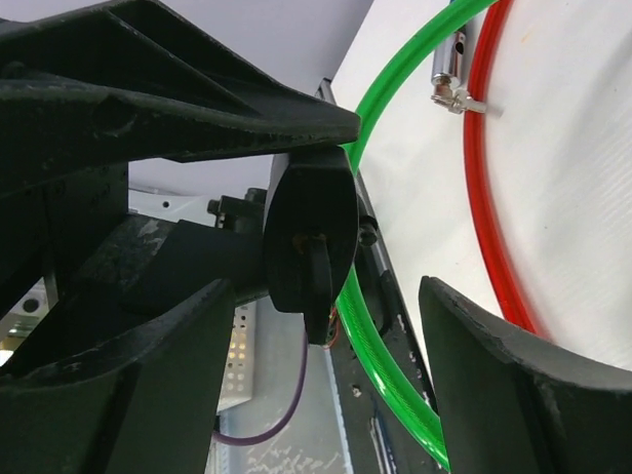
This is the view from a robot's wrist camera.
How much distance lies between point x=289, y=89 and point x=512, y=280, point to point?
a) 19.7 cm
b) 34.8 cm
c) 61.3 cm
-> a) 19.7 cm
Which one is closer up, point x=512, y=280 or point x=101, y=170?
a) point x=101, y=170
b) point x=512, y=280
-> a) point x=101, y=170
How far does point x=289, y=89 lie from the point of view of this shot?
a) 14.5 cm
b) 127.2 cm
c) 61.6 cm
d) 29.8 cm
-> a) 14.5 cm
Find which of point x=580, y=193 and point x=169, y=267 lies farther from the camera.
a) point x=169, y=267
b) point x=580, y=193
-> b) point x=580, y=193
